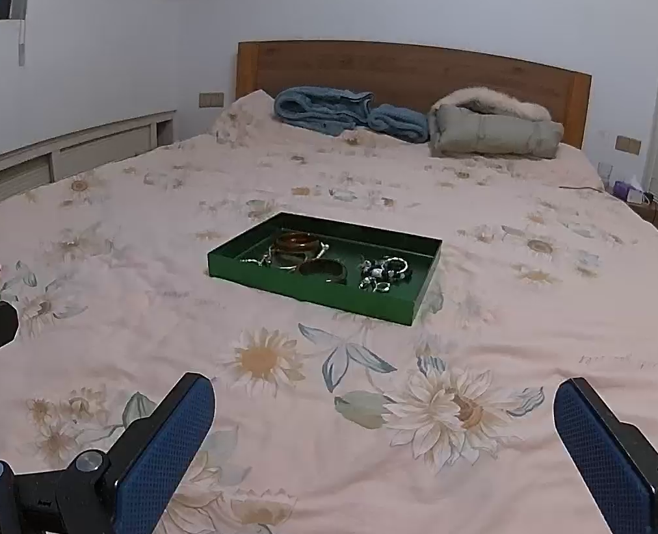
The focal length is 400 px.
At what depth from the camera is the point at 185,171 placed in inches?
45.58

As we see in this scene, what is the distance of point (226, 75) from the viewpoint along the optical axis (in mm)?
2062

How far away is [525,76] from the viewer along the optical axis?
5.406ft

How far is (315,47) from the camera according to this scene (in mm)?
1850

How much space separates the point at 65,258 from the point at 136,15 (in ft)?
5.642

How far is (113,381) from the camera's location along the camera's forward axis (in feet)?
1.178

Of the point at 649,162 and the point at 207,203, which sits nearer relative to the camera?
the point at 207,203

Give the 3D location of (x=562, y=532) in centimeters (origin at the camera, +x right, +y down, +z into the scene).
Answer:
(16.3, 20.1, 21.1)

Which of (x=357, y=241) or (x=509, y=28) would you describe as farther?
(x=509, y=28)

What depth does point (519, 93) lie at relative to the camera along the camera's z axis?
5.537 feet

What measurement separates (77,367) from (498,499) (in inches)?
16.88

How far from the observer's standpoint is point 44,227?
70.6 centimetres

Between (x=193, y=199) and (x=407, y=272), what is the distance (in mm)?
576

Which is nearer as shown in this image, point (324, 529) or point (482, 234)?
point (324, 529)

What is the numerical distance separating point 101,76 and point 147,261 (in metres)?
1.538

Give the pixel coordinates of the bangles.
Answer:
[298,246]

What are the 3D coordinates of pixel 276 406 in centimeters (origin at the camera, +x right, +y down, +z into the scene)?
(-5.0, 12.6, 34.6)

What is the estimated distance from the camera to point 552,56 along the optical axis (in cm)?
159.3
